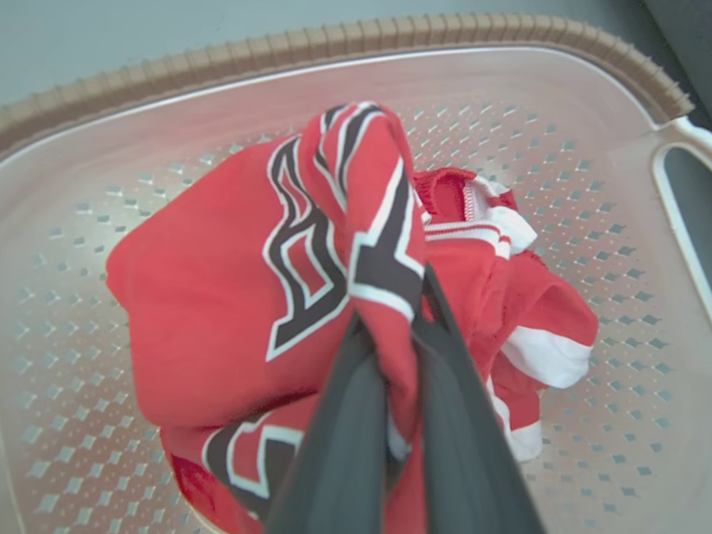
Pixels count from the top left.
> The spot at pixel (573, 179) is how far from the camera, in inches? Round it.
about 8 inches
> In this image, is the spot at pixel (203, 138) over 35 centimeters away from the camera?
no
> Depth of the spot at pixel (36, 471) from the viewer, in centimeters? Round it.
about 17 centimeters
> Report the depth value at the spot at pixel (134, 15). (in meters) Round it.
about 0.30 meters
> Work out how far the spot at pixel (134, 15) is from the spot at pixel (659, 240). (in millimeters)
about 375 millimeters
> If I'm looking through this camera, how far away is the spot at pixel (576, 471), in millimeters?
about 204 millimeters
